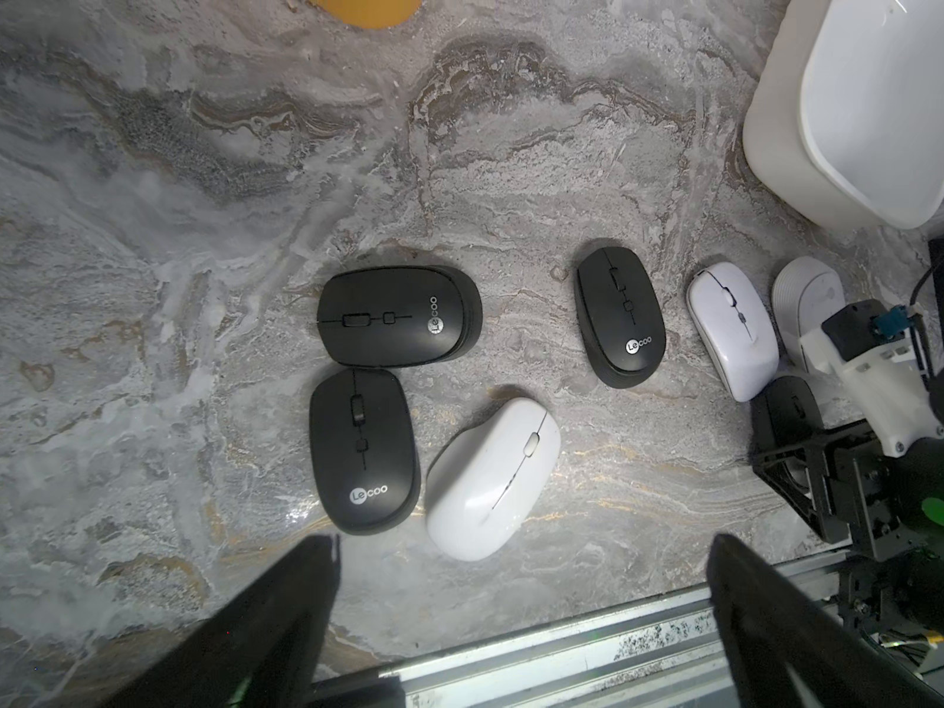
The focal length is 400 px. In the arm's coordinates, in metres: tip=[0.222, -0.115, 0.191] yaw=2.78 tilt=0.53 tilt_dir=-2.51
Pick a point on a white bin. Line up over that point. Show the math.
White bin: at (780, 140)
Where the gripper would land: (443, 408)
Offset right in the image ≈ 0.239 m
Offset up in the image ≈ 0.178 m
Image right, in the arm's axes = (cos(yaw), sin(yaw)) = (cos(2.78), sin(2.78)) = (-0.935, 0.354)
Image up, in the arm's axes = (-sin(yaw), cos(yaw)) = (-0.354, -0.935)
Move = offset right × image right + offset up × image up = 0.239 × (-0.935, 0.354) + 0.178 × (-0.354, -0.935) = (-0.286, -0.082) m
New position = tip + move = (0.222, -0.115) + (-0.286, -0.082) = (-0.064, -0.197) m
Length of the move = √((-0.286)² + (-0.082)²) = 0.298 m
Lined up to begin with (within 0.02 m)? 0.298 ≥ 0.02, so no
